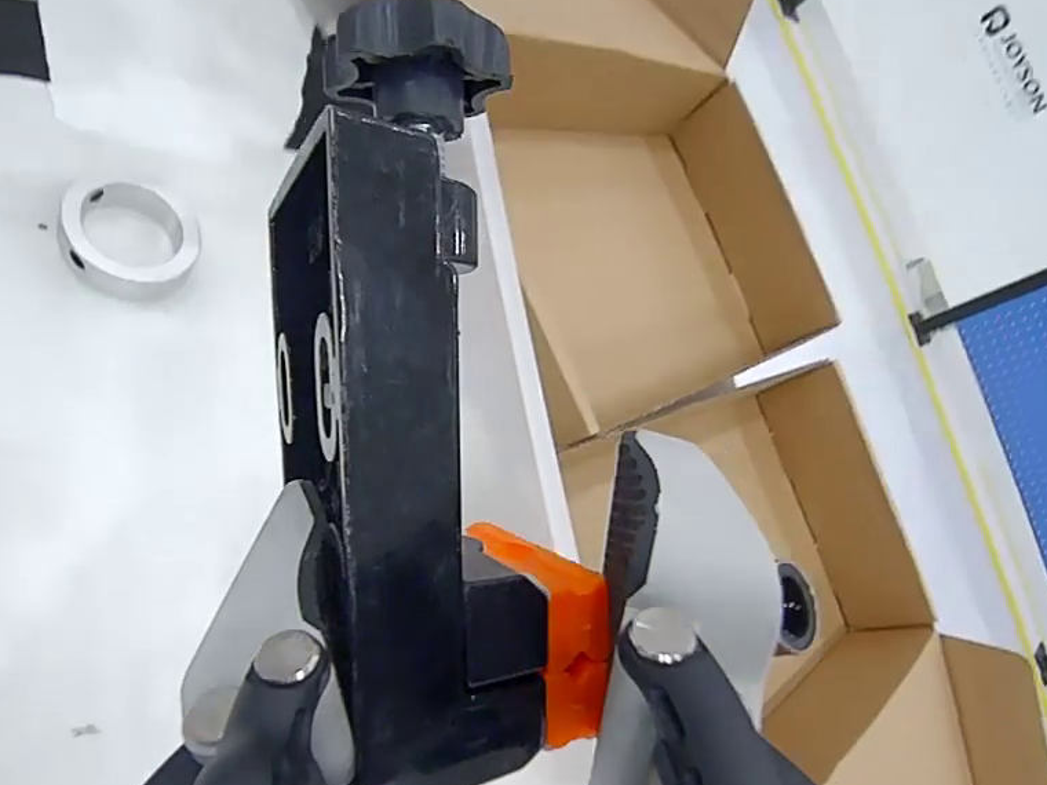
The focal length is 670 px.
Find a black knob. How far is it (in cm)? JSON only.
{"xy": [422, 57], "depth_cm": 10.3}
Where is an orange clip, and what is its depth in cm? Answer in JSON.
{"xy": [576, 678], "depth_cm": 11.7}
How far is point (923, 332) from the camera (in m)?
2.498
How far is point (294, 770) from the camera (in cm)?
7.8
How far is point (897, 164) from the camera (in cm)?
248.2
